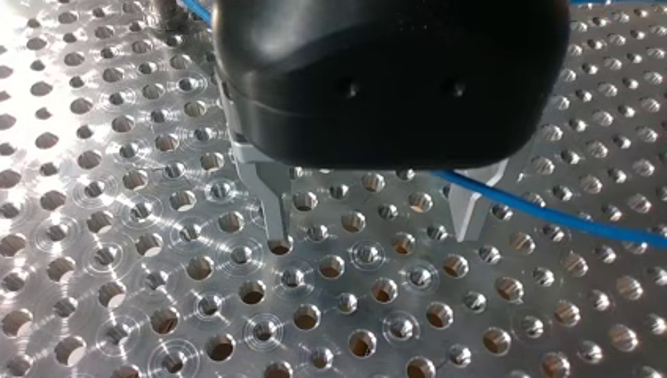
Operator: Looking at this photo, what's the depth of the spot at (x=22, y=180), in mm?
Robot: 176
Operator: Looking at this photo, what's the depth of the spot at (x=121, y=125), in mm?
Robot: 193
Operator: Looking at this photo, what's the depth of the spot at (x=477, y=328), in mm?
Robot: 161
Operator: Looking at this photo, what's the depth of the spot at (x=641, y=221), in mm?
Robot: 189
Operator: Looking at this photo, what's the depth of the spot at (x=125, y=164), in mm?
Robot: 183
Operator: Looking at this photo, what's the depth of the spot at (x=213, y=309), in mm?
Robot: 162
